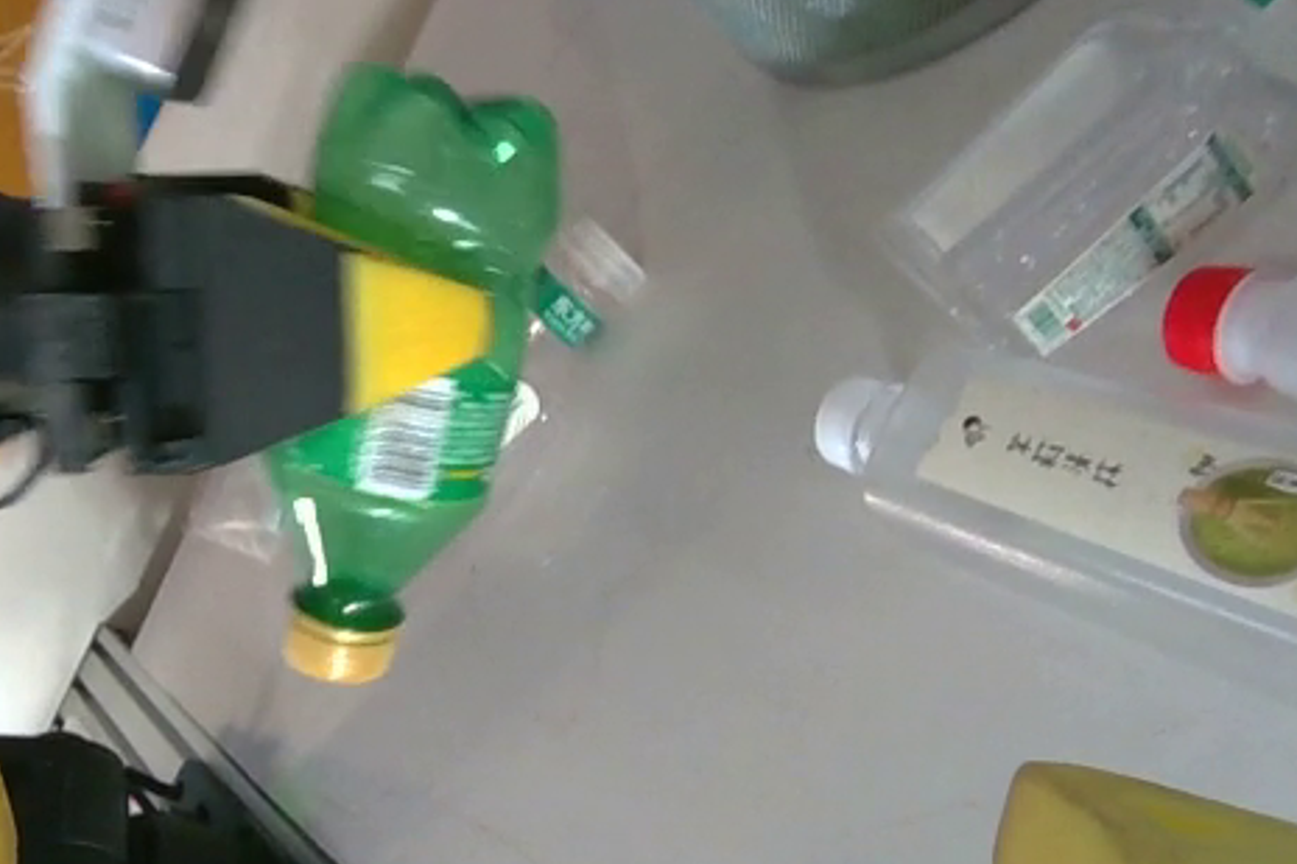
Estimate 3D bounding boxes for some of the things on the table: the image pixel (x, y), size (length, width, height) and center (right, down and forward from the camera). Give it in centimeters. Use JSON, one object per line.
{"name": "white bottle red cap", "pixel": [1192, 314], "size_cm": [2.8, 1.3, 2.9], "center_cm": [15.4, -2.8, 32.5]}

